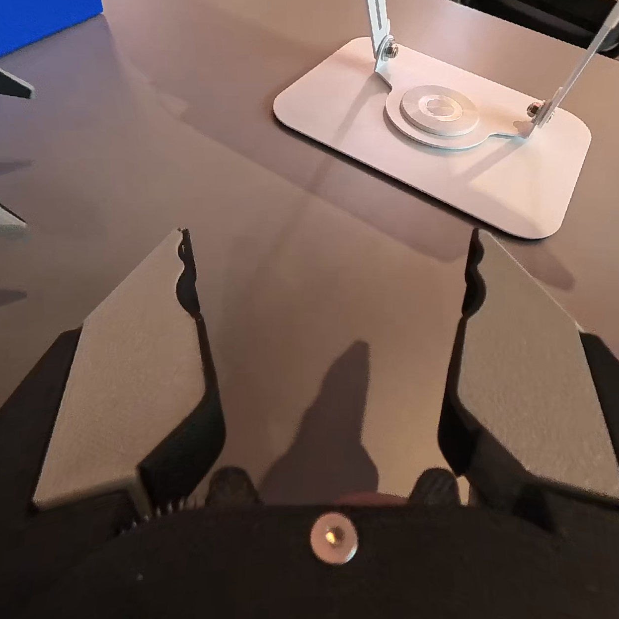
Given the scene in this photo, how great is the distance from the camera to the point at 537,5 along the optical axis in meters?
1.110

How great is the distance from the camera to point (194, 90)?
0.300 m

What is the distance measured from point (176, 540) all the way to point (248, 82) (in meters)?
0.337

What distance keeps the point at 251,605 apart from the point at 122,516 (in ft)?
0.079

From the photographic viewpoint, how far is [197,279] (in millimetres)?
220

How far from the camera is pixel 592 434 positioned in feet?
0.219

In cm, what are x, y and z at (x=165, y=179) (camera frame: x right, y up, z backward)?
(-9.2, 8.6, -25.4)

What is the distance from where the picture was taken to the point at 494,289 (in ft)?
0.319

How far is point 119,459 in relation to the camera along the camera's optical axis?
6.7 centimetres

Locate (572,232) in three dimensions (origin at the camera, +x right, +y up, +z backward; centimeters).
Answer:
(17.5, 5.3, -25.2)

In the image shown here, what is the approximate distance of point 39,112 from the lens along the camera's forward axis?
0.911 ft

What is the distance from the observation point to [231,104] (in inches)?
11.61

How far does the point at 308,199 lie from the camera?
0.829 feet

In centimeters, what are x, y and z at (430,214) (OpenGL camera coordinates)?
(8.0, 6.4, -25.2)
